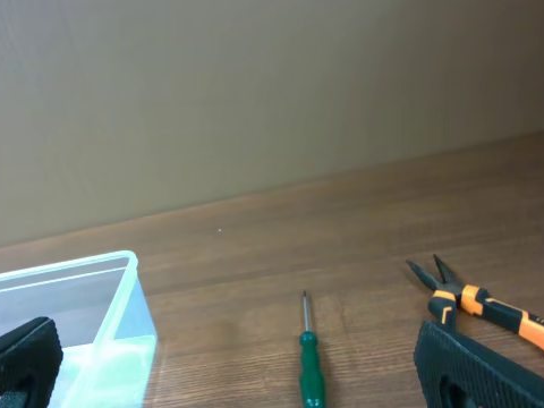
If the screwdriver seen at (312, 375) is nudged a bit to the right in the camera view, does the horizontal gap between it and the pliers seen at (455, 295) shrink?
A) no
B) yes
B) yes
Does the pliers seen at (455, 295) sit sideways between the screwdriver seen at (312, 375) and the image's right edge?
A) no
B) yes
B) yes
